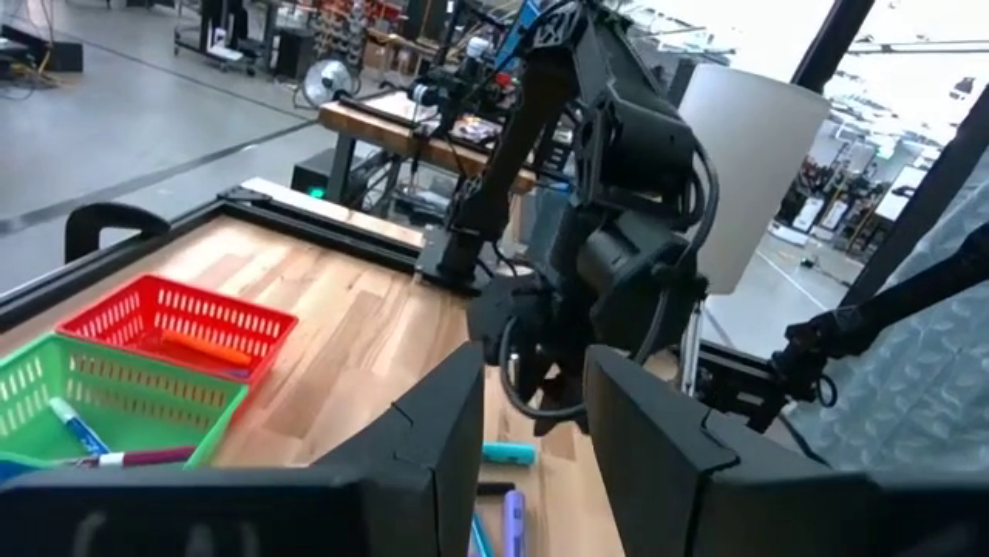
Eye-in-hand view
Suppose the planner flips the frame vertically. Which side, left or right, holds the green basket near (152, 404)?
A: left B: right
A
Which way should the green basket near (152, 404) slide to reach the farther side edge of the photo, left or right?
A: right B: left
A
